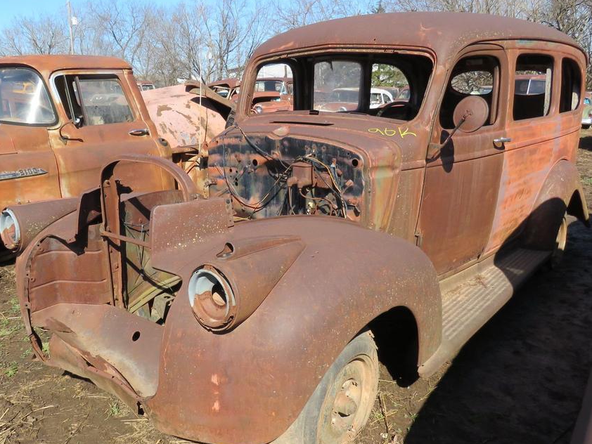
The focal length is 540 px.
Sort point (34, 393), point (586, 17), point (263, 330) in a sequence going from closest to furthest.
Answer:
point (263, 330) < point (34, 393) < point (586, 17)

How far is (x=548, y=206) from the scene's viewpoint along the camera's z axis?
4.57m

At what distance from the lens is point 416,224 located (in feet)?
10.7

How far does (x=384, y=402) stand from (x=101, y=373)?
159 centimetres

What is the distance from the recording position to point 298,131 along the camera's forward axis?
3192 millimetres

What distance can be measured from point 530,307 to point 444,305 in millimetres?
1378

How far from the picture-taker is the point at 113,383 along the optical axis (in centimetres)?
231

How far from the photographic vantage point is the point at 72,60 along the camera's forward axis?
5031 millimetres

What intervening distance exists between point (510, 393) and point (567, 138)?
8.88 feet

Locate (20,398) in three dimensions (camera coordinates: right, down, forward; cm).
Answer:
(-165, 106, 314)

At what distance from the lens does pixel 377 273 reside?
238cm

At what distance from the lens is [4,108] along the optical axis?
502 centimetres

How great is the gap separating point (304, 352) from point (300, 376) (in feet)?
0.29

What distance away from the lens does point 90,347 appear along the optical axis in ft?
8.62

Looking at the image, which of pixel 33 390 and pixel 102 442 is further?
pixel 33 390

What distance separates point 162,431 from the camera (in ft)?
6.87

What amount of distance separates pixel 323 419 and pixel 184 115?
4934 millimetres

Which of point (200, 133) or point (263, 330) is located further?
point (200, 133)

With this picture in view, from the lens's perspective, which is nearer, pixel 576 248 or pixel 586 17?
pixel 576 248

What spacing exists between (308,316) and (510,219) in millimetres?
2768

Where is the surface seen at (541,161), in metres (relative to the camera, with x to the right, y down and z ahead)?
(1.98, -0.49, 4.46)

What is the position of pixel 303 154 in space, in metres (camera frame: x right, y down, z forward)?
(0.04, -0.38, 3.05)

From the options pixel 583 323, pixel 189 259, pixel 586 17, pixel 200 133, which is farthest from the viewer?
pixel 586 17
